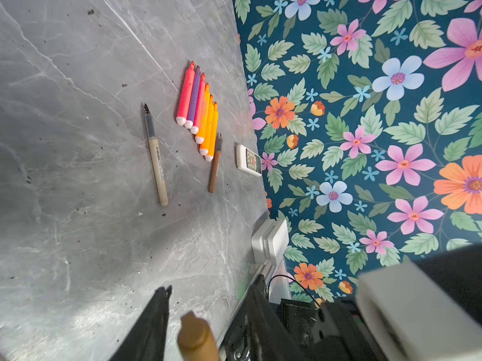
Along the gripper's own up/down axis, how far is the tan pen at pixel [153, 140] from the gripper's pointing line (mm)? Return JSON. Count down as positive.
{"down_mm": -14}
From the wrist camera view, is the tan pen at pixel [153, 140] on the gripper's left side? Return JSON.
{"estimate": true}
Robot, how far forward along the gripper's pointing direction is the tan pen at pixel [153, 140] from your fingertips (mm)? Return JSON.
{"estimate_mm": 196}
